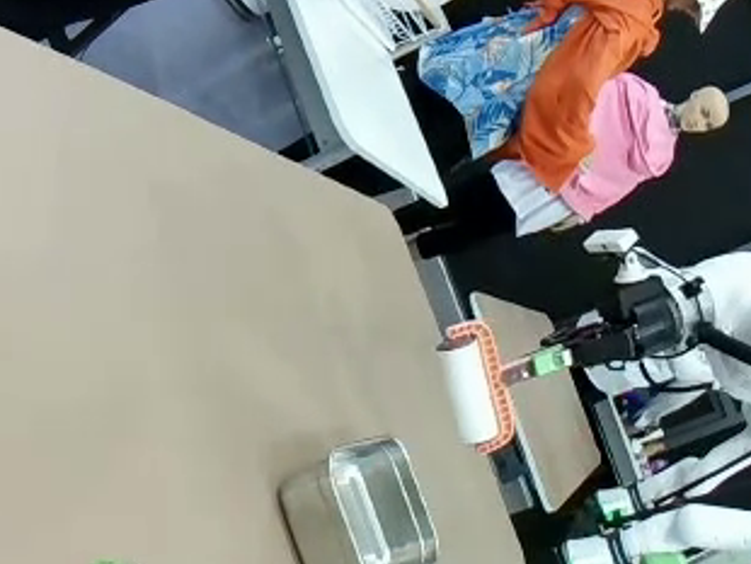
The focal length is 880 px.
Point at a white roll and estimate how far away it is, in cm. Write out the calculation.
Position in the image: (463, 369)
Opposite edges: (458, 348), (483, 441)
Size in pixels = √((483 − 458)² + (441 − 348)²) = 96 px
Physical size ≈ 9.7 cm
Distance = focal length × physical size / size in pixels = 880 × 9.7 / 96 = 88.9 cm
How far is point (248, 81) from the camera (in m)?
3.235
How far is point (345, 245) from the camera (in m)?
1.073
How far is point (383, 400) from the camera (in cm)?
98.5
